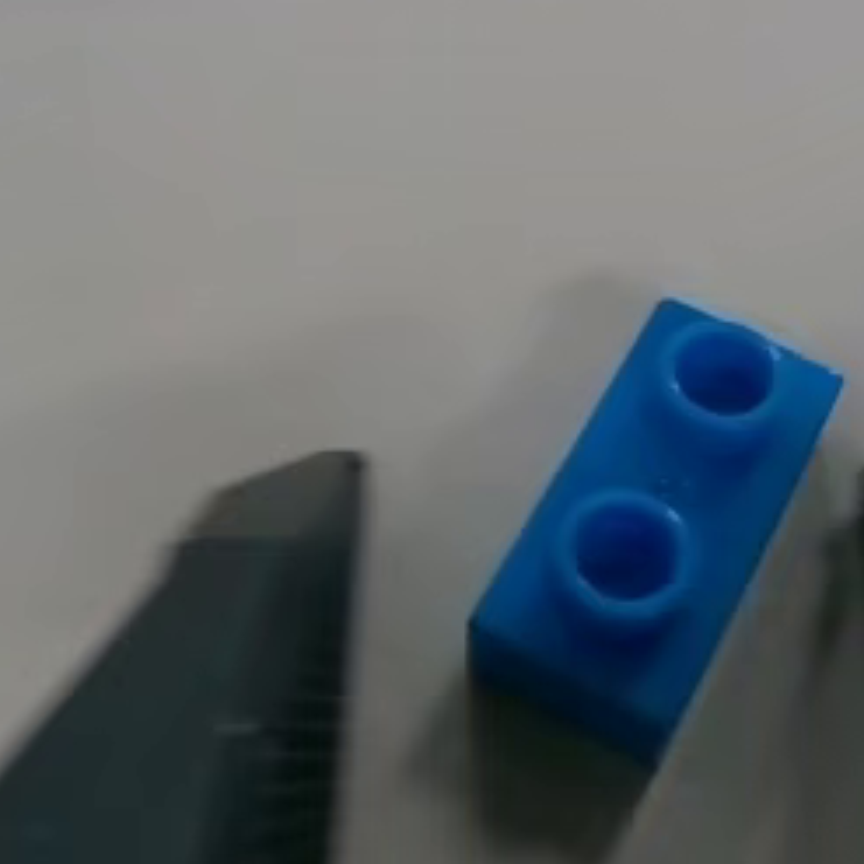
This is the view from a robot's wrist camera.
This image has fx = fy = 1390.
- length (the blue brick): 3.0 cm
- required jaw opening for the blue brick: 1.5 cm
